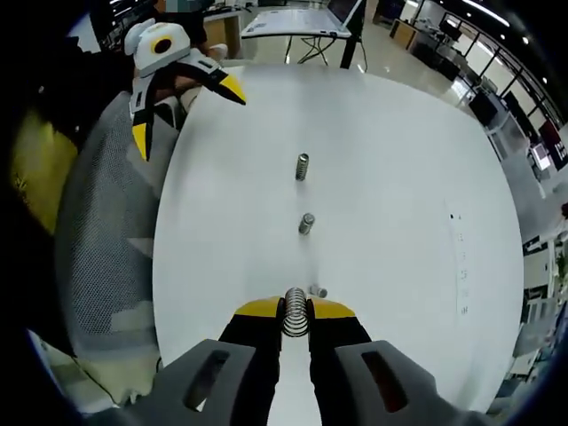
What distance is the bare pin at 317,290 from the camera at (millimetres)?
Approximately 219 mm.

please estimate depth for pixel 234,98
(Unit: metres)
Approximately 0.200 m.

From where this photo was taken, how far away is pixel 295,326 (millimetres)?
Approximately 94 mm.

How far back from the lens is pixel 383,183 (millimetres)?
Approximately 310 mm.

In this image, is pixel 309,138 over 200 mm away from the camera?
Yep.

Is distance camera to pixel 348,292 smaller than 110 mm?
Nope.

